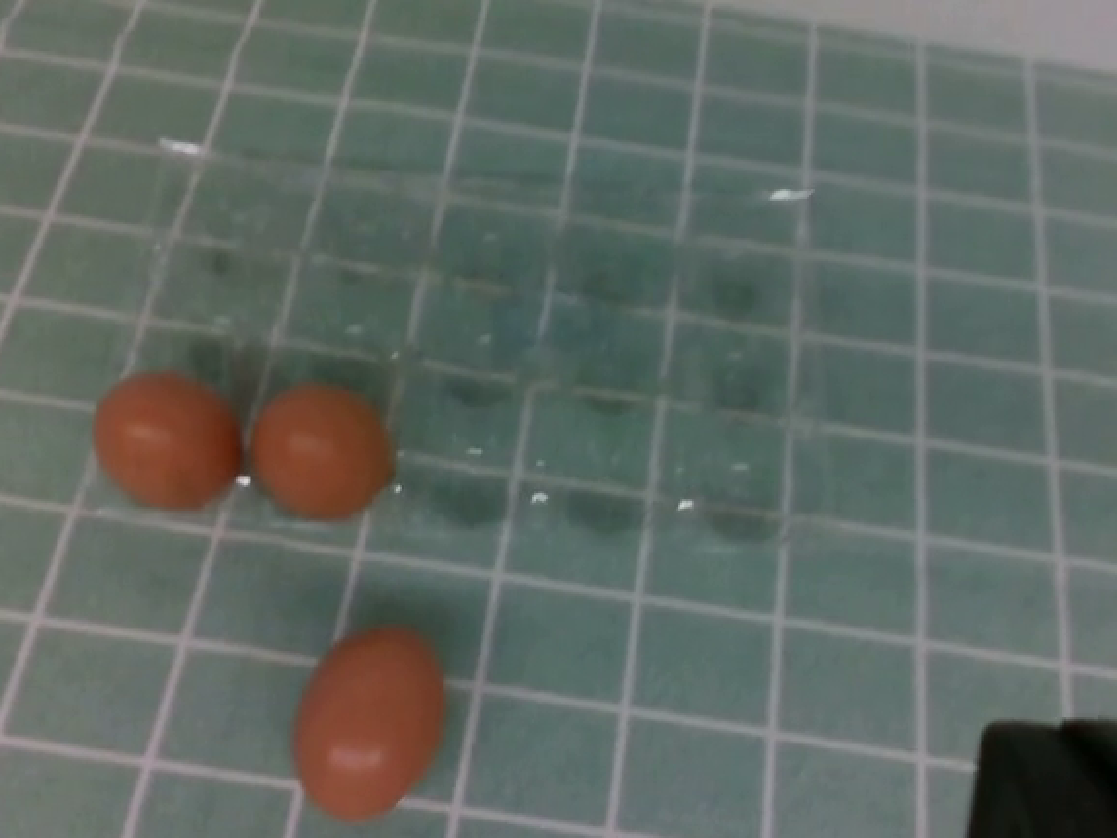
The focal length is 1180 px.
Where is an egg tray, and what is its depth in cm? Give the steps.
Location: (457, 301)
Edge pixels: (142, 326), (814, 379)
Span in the image = √((814 − 142)² + (379 − 326)²) = 674 px
True span ≈ 24.4 cm
Distance = focal length × true span / span in the image = 1180 × 24.4 / 674 = 42.7 cm
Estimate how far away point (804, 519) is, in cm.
41.2
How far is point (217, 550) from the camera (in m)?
0.39
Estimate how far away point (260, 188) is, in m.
0.46
